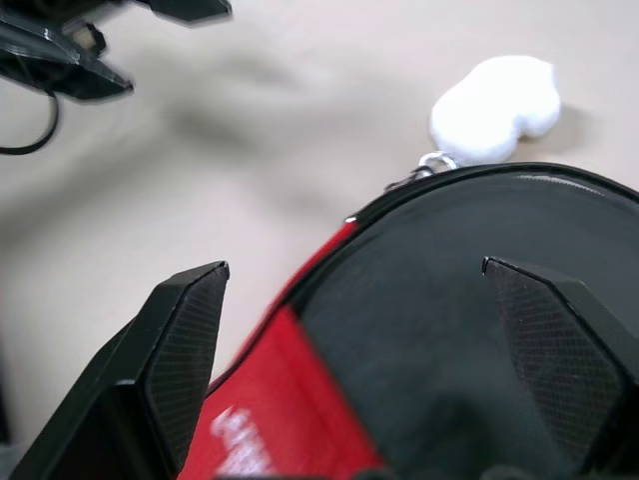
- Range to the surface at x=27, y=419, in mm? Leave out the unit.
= 200
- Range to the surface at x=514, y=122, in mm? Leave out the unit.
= 218
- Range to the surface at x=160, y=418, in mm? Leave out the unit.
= 63
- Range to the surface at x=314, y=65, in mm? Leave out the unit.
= 332
